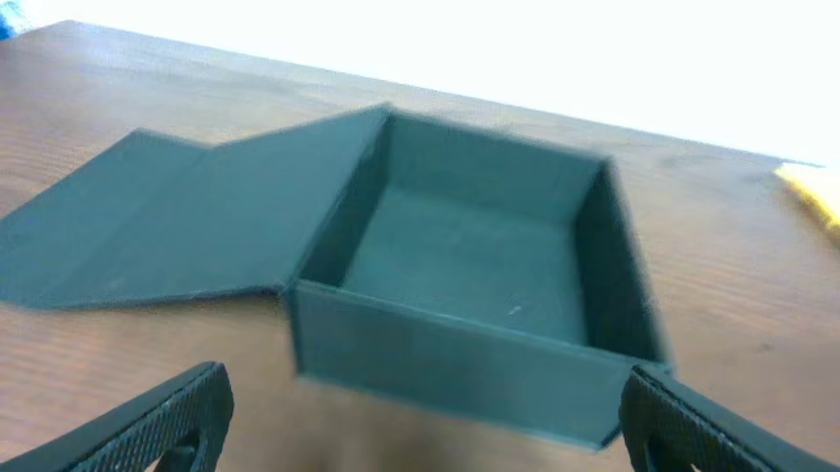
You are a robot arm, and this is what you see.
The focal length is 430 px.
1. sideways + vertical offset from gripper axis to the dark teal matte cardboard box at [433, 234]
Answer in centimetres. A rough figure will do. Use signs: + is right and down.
(1, 8)
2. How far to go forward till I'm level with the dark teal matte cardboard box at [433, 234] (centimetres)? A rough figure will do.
25
